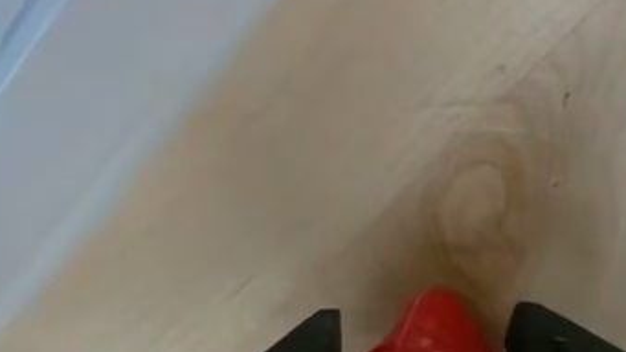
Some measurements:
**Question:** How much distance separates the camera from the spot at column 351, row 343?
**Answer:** ~111 millimeters

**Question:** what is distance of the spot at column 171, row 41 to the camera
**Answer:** ~118 millimeters

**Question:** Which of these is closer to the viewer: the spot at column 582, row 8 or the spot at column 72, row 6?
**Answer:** The spot at column 582, row 8

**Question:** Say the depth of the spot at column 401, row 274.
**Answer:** ~107 millimeters

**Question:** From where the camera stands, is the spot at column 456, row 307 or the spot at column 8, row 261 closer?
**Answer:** The spot at column 456, row 307

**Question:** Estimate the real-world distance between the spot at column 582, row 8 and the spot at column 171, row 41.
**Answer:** ~74 millimeters

